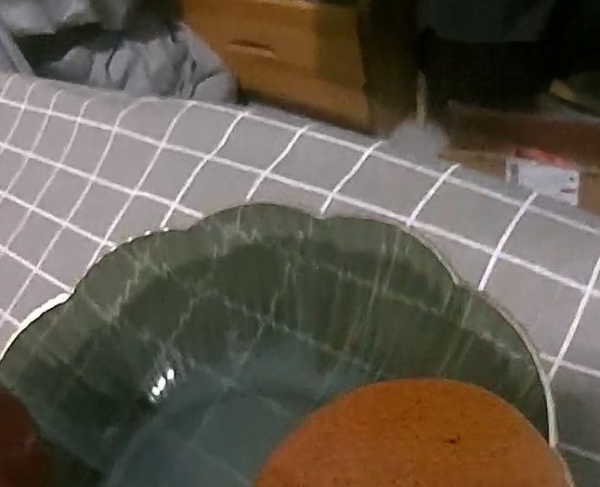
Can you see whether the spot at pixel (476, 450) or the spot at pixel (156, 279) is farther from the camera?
spot at pixel (156, 279)

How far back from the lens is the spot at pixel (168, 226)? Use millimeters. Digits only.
297

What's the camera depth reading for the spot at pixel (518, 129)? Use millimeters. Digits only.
625

